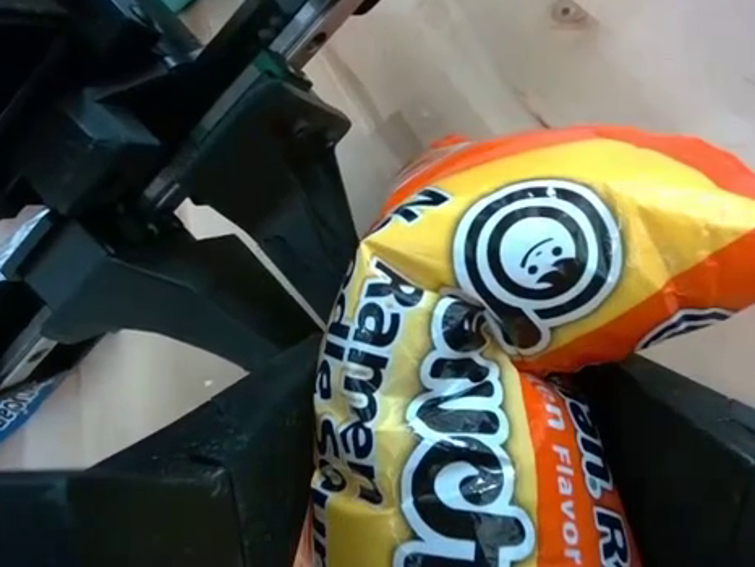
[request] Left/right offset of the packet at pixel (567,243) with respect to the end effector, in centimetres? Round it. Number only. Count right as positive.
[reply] 1
